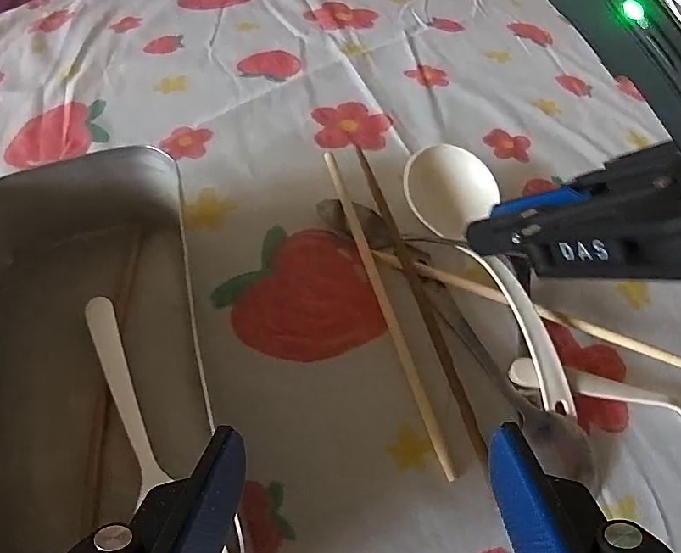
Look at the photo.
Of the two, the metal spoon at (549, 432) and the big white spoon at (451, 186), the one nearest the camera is the metal spoon.
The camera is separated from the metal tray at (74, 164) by 23.1 cm.
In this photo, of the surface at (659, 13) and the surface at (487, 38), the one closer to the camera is the surface at (659, 13).
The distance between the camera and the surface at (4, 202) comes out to 22.6 cm.
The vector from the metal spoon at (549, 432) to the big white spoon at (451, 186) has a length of 14.8 cm.
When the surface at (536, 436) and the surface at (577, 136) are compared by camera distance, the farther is the surface at (577, 136).
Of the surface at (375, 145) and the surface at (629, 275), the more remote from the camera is the surface at (375, 145).
